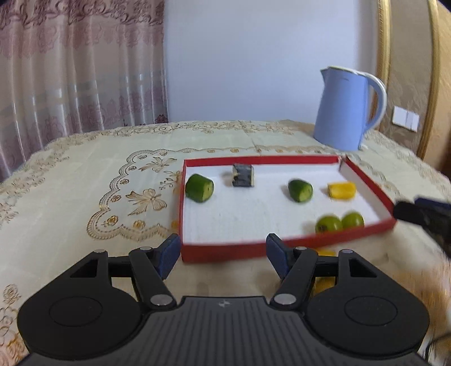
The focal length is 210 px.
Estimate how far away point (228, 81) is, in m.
1.145
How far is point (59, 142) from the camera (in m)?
0.535
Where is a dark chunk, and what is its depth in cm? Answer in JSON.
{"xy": [242, 175], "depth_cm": 31.6}
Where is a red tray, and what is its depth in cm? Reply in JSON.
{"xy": [366, 180], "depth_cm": 32.0}
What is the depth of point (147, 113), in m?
1.228
